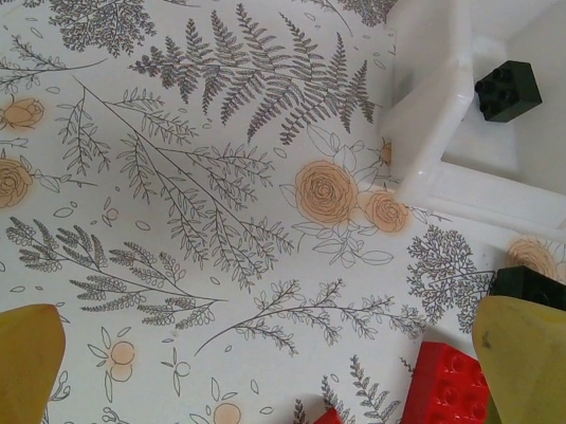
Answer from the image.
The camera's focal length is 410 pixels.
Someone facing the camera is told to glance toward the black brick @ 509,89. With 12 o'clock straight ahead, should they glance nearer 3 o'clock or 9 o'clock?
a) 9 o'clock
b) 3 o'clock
a)
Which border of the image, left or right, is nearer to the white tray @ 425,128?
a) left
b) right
b)
